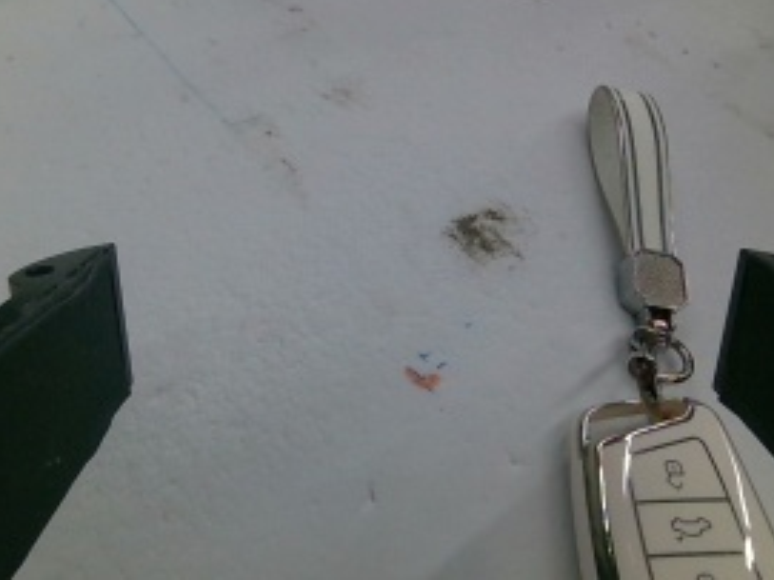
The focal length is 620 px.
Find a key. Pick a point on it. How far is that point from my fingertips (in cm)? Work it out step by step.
Where the fingertips would meet: at (413, 278), depth ≈ 11.4 cm
Key: at (669, 512), depth ≈ 12.9 cm
Forward = object depth - fingertip depth = 12.9 - 11.4 = 1.5 cm
Right of the fingertips ≈ 5.5 cm
Down from the fingertips ≈ 5.0 cm
Straight-line distance = sqrt(forward^2 + right^2 + down^2) = sqrt(1.5^2 + 5.5^2 + 5.0^2) = 7.6 cm
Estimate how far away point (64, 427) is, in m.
0.072
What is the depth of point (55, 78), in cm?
20.7
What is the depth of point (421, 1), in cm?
27.1
